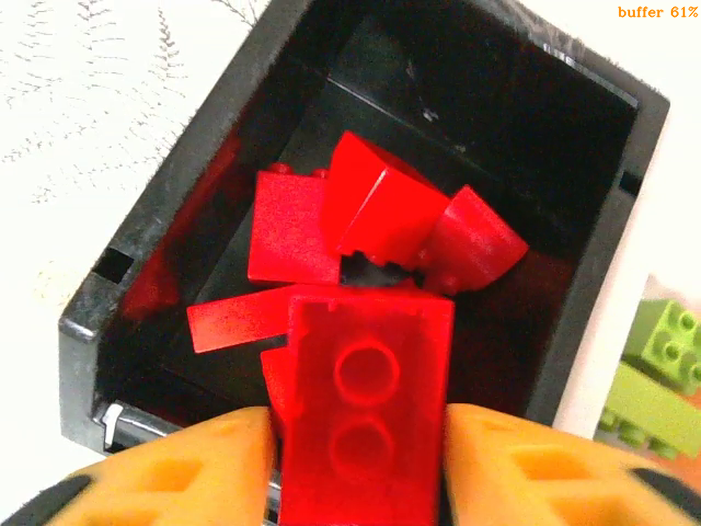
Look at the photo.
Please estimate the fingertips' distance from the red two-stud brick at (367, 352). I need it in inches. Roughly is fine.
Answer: around 1 inch
